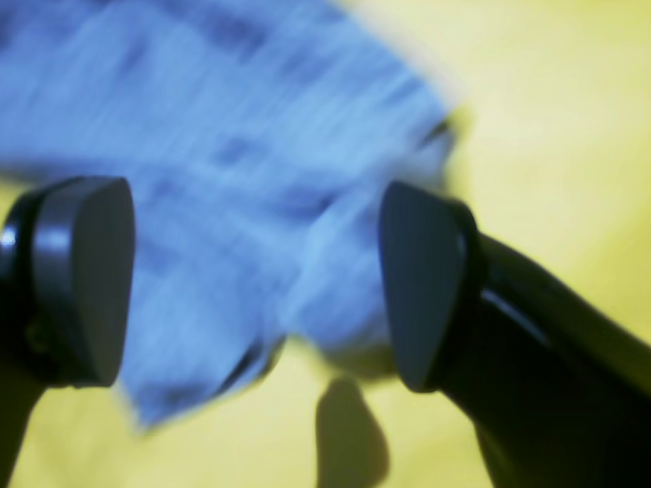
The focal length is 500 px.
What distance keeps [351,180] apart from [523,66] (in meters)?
0.11

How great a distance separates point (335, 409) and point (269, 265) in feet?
0.25

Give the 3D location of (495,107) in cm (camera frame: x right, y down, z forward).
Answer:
(8.4, -6.9, 26.6)

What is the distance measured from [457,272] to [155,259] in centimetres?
21.2

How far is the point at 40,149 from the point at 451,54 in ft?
0.84

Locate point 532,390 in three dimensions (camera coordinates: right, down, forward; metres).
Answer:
(0.028, 0.020, 0.074)

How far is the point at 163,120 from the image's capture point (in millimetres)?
296

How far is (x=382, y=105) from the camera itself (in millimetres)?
276

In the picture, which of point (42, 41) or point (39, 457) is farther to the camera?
point (42, 41)

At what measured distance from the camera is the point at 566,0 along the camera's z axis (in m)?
0.28

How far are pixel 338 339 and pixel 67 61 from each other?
268 mm

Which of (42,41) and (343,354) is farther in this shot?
(42,41)

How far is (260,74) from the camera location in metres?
0.30

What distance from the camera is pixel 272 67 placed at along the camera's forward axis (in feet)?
0.98

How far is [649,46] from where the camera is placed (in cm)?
26.7

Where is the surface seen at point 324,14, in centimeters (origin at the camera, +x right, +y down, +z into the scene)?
(-0.2, -13.9, 30.5)

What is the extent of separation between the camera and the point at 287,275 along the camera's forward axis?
0.815ft

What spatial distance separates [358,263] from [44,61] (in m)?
0.27

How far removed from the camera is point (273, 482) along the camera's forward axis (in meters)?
0.22

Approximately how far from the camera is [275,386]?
9.07 inches
